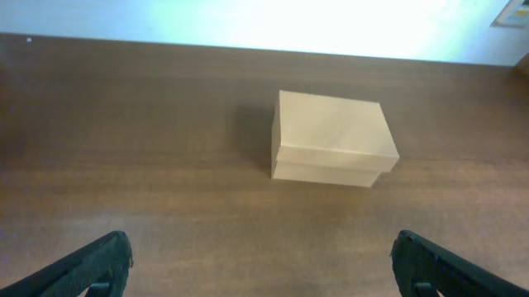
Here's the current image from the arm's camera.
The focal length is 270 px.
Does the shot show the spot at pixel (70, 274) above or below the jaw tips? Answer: Below.
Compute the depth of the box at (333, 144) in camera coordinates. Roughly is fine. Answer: Approx. 43 centimetres.
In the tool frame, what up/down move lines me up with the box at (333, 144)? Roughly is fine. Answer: 11 centimetres down.
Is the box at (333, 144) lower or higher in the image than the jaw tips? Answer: Higher.
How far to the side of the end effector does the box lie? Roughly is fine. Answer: 11 centimetres right.
